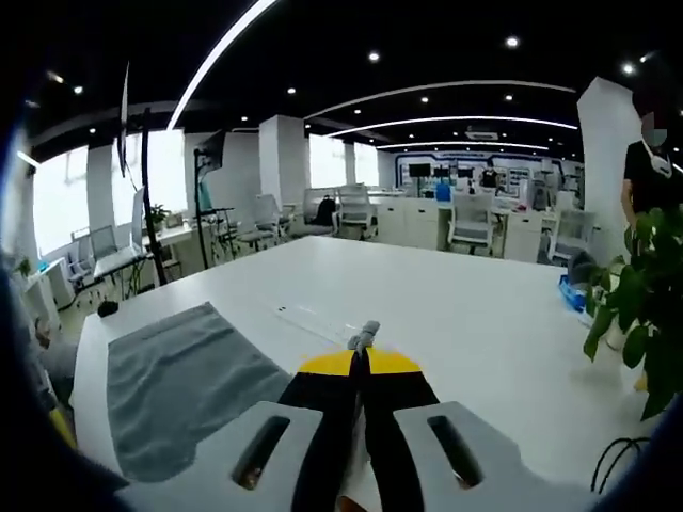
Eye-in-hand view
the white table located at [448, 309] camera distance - 1.5 ft
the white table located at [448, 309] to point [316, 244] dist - 2.3 ft
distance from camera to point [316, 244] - 3.4 ft
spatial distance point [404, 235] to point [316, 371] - 8.9 ft
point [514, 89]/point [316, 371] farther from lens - Point [514, 89]
